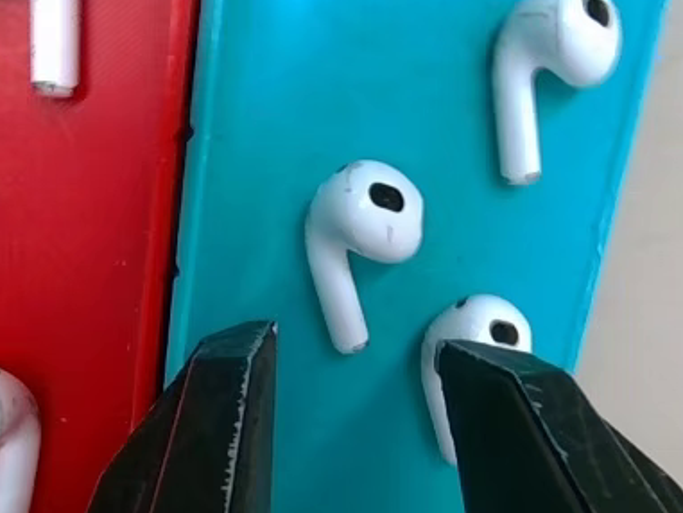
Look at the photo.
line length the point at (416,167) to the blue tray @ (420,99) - 1.0 centimetres.
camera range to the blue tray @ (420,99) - 10.9 centimetres.
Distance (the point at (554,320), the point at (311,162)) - 5.0 centimetres.
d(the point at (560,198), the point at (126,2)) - 7.4 centimetres.
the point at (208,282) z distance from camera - 10.2 centimetres.
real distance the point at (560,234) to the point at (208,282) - 5.9 centimetres.
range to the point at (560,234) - 12.0 centimetres.
